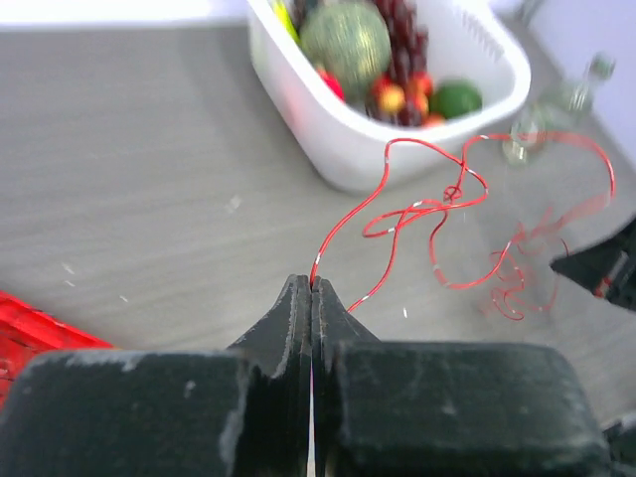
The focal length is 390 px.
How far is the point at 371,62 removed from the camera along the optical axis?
19.34 inches

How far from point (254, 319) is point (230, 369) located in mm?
389

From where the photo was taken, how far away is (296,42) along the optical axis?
0.521 m

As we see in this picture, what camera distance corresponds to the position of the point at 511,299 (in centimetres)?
48.7

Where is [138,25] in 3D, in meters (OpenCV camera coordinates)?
(-0.262, -0.313, 0.561)

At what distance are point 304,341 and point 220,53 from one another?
0.584 metres

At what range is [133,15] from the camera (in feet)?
1.854

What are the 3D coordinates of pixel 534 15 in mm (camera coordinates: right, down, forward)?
(452, -473, 810)

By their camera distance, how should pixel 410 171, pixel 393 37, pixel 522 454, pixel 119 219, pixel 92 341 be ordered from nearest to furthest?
pixel 522 454, pixel 92 341, pixel 119 219, pixel 410 171, pixel 393 37

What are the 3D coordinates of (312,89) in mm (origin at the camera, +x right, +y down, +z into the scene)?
(-6, -144, 371)

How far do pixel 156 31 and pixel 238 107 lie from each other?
18.0 cm

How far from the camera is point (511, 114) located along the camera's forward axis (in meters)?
0.645

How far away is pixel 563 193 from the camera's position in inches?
23.16

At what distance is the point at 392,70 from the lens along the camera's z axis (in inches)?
21.63

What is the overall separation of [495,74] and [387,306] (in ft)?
1.062

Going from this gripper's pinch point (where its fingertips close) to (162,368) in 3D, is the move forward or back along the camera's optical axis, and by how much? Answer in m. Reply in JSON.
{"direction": "back", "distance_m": 0.116}

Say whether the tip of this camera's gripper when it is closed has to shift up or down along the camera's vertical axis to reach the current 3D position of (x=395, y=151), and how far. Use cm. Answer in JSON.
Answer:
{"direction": "up", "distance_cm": 11.2}

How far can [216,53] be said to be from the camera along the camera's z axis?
568 millimetres

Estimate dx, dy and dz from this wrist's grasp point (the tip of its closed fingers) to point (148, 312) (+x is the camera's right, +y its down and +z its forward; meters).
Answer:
(-0.169, 0.054, 0.243)

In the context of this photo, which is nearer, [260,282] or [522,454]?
[522,454]

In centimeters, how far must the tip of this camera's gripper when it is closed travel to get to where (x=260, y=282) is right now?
28.8

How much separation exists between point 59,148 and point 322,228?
321 millimetres

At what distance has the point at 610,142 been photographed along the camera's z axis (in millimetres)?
669

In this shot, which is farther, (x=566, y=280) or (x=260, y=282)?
(x=566, y=280)

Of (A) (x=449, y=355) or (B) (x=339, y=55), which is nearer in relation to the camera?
(A) (x=449, y=355)

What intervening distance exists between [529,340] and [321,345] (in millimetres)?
470

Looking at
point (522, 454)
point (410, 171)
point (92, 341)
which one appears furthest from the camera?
point (410, 171)
